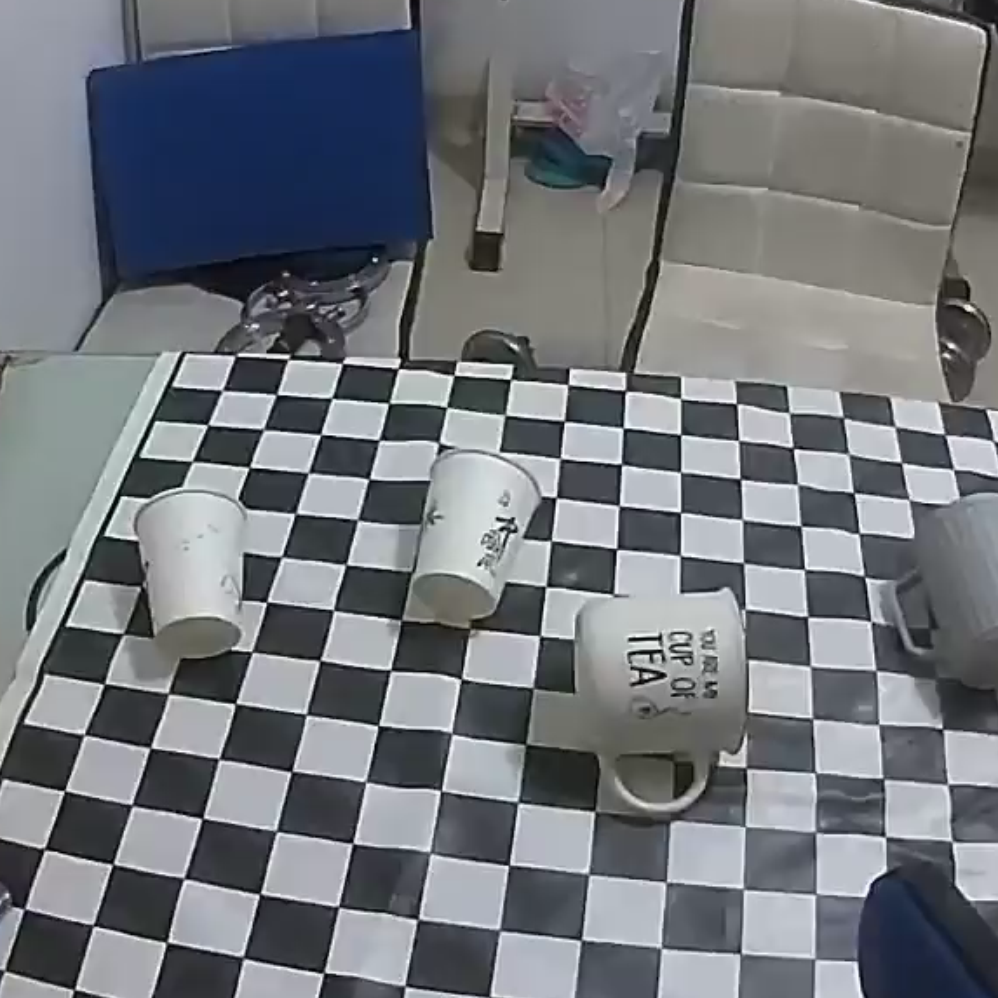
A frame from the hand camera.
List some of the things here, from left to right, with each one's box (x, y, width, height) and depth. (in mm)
blue board: [89, 31, 343, 251]; 1347 mm
white paper cup: [136, 488, 108, 172]; 657 mm
white paper cup: [409, 449, 131, 178]; 659 mm
white mug: [575, 590, 174, 229]; 550 mm

